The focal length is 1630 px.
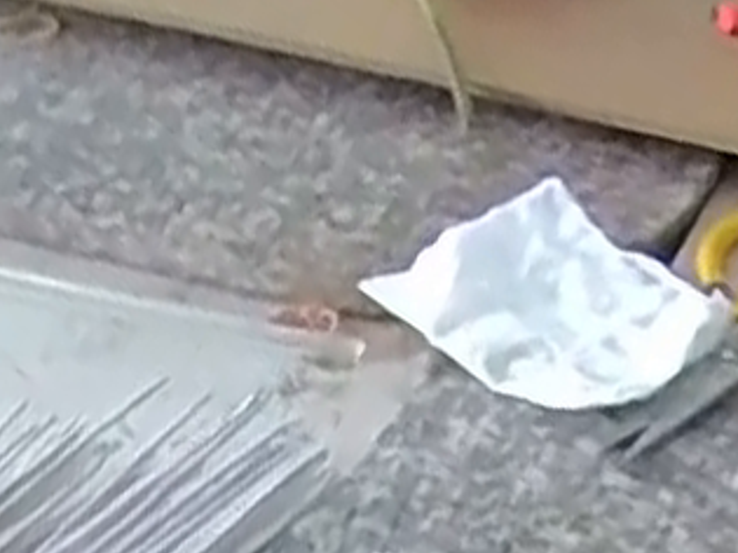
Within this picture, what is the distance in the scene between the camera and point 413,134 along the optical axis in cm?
68.9

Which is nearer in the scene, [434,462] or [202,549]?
[202,549]

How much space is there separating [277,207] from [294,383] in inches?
3.41

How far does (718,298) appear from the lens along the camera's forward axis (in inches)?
22.02

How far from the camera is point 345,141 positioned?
68.2 cm

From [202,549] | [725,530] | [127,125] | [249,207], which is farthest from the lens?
[127,125]

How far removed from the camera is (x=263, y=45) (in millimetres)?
751

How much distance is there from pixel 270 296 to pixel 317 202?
0.046 meters

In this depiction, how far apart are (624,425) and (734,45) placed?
0.293 metres

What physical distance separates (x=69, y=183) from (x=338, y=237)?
11.6 centimetres

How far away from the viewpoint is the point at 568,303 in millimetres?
570

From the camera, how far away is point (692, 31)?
2.469 ft

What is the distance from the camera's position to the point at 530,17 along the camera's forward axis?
30.63 inches

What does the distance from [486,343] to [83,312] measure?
16.1cm

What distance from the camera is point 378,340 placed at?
59.2cm

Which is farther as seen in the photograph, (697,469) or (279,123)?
(279,123)

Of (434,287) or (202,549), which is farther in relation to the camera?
(434,287)

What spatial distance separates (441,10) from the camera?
2.510 ft

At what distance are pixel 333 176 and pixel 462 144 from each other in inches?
2.22

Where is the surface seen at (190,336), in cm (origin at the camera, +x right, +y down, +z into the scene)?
(-6.4, 2.1, 59.1)

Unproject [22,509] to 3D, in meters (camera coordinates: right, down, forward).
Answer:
(-0.101, 0.068, 0.480)

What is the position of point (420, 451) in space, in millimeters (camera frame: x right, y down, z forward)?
(16, 54, 506)

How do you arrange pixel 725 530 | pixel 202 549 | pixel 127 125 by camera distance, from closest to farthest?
pixel 202 549, pixel 725 530, pixel 127 125
